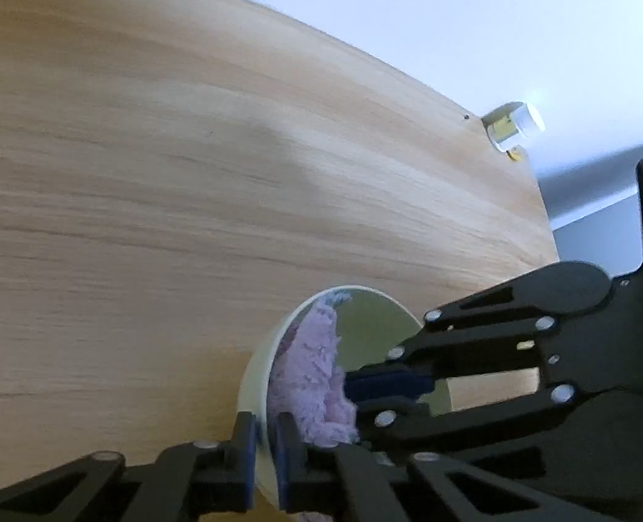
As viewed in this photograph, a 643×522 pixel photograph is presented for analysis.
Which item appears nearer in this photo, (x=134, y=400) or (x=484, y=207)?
(x=134, y=400)

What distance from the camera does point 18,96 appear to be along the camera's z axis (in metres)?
0.19

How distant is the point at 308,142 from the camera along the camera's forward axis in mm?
314

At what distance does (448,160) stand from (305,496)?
1.302ft

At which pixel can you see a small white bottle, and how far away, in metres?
[514, 124], 0.499 metres

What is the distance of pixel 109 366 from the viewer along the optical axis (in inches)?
7.17

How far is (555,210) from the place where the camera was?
76.2 centimetres

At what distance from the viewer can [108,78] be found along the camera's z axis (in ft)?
0.76

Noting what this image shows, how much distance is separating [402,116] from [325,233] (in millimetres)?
180

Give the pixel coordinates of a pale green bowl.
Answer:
(260, 363)

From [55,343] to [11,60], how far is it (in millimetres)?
163

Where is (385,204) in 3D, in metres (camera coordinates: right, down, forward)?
(0.048, -0.043, 0.343)

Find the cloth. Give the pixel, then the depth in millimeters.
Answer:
(309, 375), 156 millimeters

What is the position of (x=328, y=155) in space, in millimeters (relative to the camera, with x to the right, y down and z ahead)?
(6, -75, 322)

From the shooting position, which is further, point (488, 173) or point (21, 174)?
point (488, 173)

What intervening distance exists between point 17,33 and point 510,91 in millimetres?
489

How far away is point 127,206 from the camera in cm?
21.4

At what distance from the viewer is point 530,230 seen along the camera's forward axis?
511 mm

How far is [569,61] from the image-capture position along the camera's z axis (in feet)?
1.41
